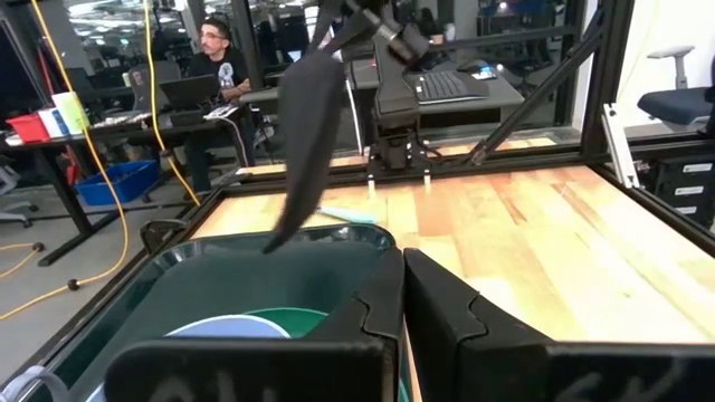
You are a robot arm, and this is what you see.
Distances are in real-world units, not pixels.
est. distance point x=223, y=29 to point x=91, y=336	2.438 metres
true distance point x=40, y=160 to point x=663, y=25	4.062 metres
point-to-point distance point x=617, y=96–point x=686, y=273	0.347 metres
